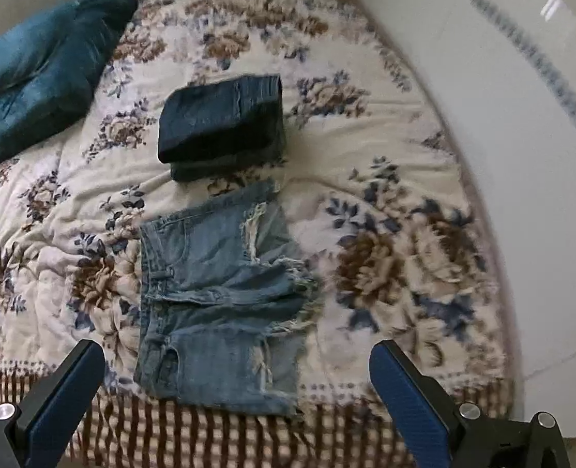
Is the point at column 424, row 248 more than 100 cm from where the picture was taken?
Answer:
Nope
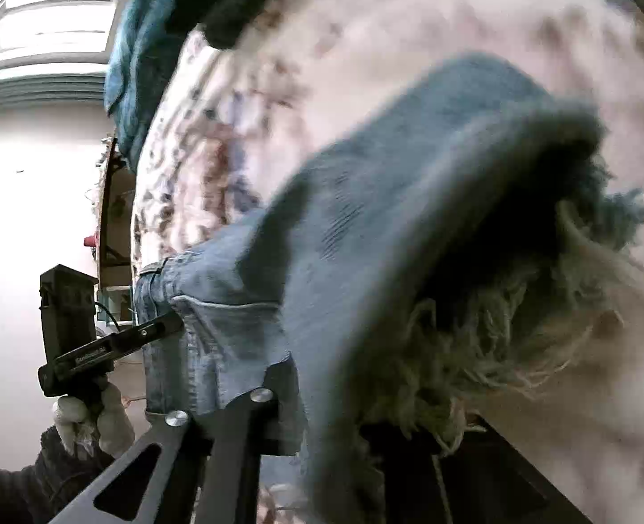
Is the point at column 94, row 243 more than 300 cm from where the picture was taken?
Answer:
Nope
